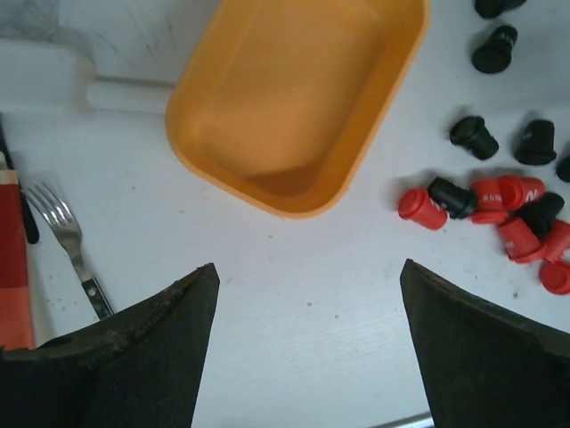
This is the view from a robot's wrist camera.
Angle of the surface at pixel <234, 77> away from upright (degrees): 88
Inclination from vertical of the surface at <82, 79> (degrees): 6
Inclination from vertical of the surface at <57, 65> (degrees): 85
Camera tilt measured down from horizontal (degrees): 83
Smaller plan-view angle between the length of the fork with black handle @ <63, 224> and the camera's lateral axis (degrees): 60
